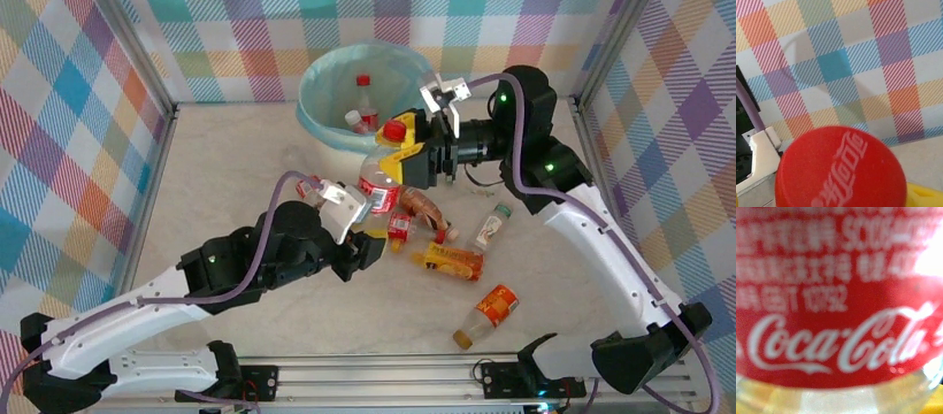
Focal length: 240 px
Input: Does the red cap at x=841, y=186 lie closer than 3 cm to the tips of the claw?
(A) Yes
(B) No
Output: B
